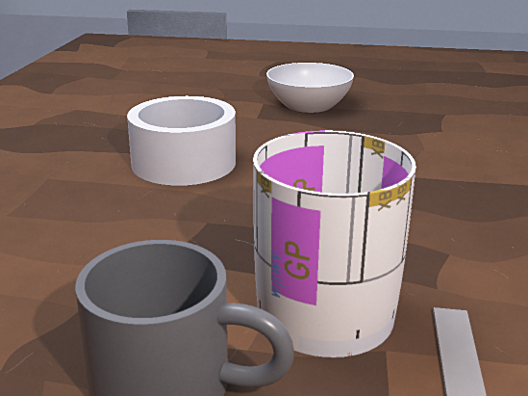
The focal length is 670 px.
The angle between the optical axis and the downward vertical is 63°.
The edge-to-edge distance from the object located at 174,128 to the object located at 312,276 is 0.156 m.
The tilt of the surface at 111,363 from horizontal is 90°.
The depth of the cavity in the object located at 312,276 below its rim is 0.092 m.
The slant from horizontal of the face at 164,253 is 90°.
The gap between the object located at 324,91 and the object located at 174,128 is 0.110 m.
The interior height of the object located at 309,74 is 0.033 m.
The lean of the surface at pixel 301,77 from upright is 29°.
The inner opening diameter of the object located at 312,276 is 0.083 m.
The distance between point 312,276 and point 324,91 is 0.383 m.
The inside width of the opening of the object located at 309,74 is 0.093 m.
